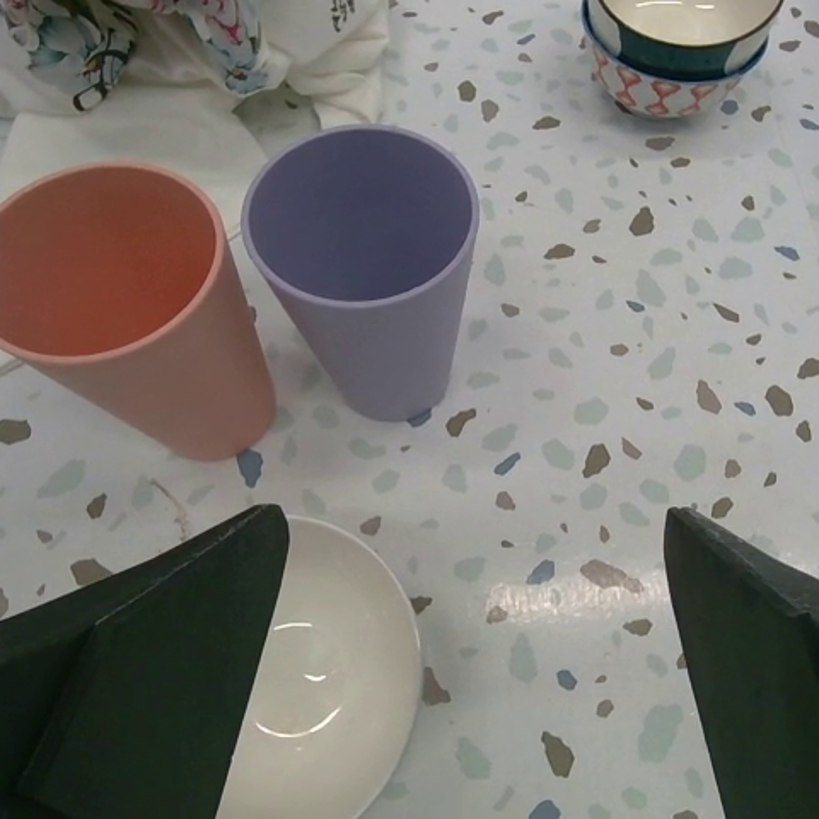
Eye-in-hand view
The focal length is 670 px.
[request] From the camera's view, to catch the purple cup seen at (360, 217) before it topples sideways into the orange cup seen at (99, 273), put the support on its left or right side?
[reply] Left.
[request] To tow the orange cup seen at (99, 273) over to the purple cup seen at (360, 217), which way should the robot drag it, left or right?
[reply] Right.
